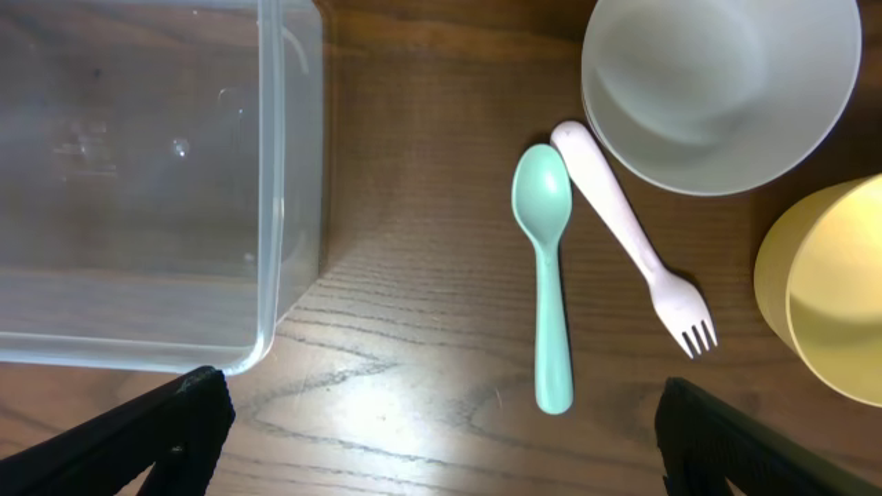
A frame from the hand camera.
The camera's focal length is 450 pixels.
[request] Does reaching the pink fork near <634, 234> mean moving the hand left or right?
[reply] Right.
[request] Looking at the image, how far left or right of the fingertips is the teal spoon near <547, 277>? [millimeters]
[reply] 64 millimeters right.
